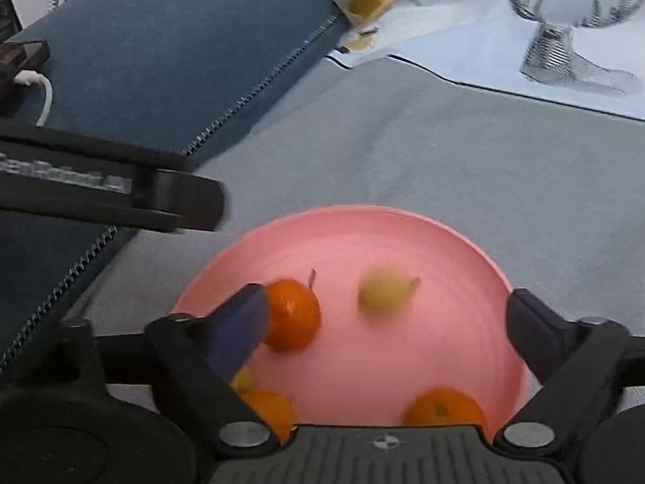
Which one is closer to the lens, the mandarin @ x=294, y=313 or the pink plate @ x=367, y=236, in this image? Going with the mandarin.
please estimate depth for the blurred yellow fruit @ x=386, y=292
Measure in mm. About 277 mm from the camera.
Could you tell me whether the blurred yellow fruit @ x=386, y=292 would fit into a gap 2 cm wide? No
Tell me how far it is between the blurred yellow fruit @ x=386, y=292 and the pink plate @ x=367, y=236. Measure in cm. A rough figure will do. Roughly 4 cm.
